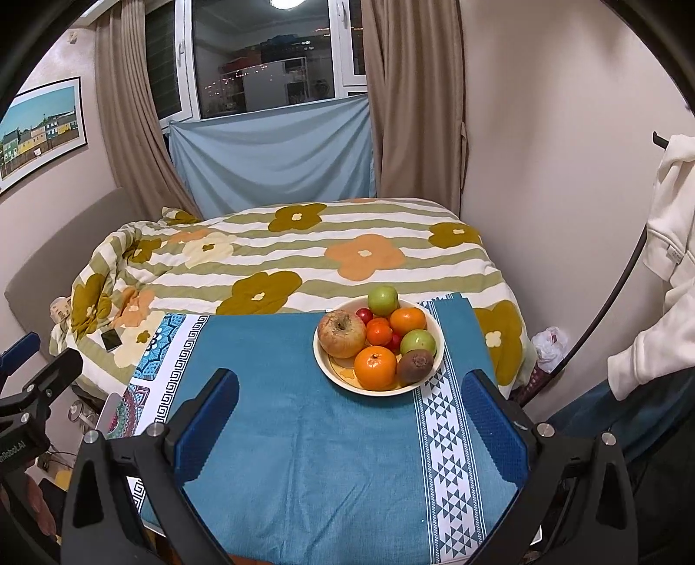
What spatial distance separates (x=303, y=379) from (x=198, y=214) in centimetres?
166.0

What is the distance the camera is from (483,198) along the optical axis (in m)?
1.148

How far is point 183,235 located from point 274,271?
693mm

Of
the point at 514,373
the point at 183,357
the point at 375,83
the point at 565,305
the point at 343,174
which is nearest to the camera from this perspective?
the point at 183,357

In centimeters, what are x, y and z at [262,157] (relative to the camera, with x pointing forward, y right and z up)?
(141.2, -52.3, 85.4)

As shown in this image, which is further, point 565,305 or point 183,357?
point 565,305

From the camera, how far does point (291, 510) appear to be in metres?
0.242

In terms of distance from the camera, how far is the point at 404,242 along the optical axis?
1.027 m

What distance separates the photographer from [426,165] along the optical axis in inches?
54.57

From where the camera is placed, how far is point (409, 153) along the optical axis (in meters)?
1.292

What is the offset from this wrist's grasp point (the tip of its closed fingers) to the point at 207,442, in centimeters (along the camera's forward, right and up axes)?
(-5.3, -5.2, -1.6)

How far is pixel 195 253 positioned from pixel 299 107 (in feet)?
3.296

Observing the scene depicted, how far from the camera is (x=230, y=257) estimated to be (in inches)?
40.83

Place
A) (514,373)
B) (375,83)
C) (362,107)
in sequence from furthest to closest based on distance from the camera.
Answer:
(362,107) > (375,83) > (514,373)

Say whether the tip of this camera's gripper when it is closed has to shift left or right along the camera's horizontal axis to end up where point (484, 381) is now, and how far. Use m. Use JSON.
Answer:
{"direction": "right", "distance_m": 0.058}

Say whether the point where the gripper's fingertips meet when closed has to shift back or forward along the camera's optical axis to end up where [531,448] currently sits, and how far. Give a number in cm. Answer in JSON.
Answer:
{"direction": "back", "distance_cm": 7.1}

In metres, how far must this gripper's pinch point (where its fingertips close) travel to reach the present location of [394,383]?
0.259

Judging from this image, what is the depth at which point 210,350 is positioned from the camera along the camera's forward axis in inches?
17.47

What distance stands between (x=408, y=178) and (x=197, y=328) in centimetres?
135.8

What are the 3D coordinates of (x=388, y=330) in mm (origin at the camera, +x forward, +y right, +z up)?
(382, 58, -47)

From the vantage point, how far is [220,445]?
1.006 ft

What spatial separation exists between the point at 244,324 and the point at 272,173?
1.315 m

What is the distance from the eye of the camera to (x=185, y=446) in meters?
0.062

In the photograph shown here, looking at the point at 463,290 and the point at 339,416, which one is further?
the point at 463,290

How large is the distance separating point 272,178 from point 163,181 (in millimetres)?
759

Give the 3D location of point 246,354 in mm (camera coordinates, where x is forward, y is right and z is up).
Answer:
(435, -178, -99)

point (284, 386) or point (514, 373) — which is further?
point (514, 373)
